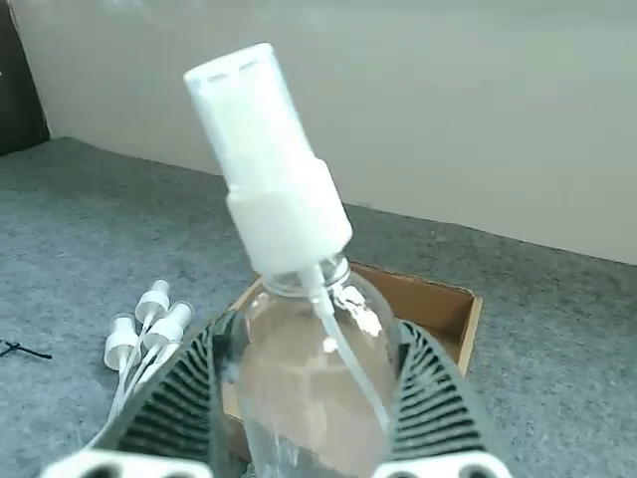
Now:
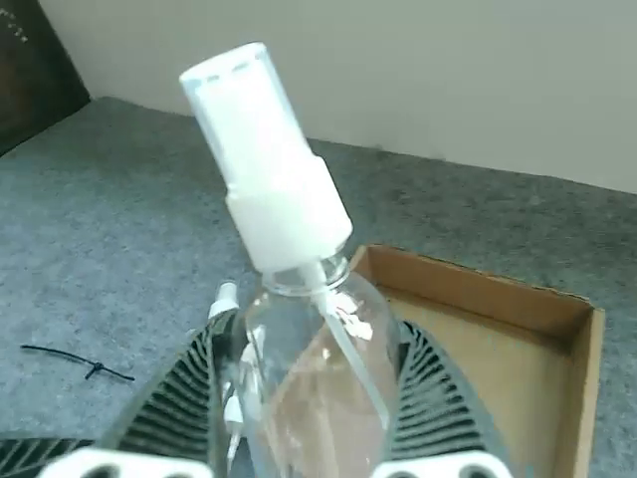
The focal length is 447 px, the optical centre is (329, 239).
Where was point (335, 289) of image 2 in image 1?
moved
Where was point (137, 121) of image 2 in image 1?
[93, 159]
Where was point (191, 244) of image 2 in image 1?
[129, 254]
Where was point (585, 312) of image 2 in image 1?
[468, 304]
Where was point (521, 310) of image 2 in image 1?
[419, 308]
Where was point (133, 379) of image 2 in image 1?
[51, 358]
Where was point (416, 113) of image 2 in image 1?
[347, 163]
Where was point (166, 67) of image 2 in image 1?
[131, 113]
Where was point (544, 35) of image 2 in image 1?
[445, 104]
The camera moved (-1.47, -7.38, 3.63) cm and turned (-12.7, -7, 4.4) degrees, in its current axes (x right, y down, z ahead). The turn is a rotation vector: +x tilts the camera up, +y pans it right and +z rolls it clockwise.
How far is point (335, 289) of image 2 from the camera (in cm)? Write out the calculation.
Same point in image 1: it moved, so can't triangulate
Estimated depth ≈ 9.7 cm
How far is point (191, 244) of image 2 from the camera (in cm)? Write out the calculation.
Same point in image 1: (129, 254)
Lens distortion: small
With the camera's turn undone = (129, 254) rotated by (12.7, 7, -4.4) degrees = (187, 168)
Shift in y = 168 − 244 = -76 px
Pixels from centre = 168 − 239 = -71 px
Depth = (focal length × move down − pixels from centre × move ahead) ÷ shift = (447 × (-7.38) − (-71) × 3.63) ÷ (-76) = (-3298.86 − (-257.73)) ÷ (-76) = -3041.13 ÷ (-76) = 40.0 cm
